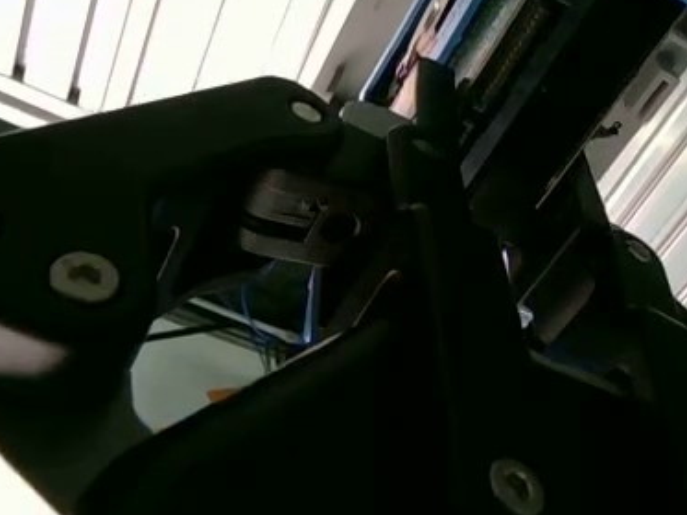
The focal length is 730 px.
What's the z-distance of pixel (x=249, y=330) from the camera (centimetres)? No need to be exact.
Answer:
Approx. 152 centimetres
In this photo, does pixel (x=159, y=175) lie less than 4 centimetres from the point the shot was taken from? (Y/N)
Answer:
N
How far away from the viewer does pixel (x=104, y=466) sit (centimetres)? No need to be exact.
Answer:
Approx. 7 centimetres
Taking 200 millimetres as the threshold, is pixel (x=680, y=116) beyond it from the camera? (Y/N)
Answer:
Y
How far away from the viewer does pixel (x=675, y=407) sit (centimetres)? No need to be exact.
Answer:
Approx. 8 centimetres
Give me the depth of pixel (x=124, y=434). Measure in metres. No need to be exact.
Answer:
Approx. 0.08 metres
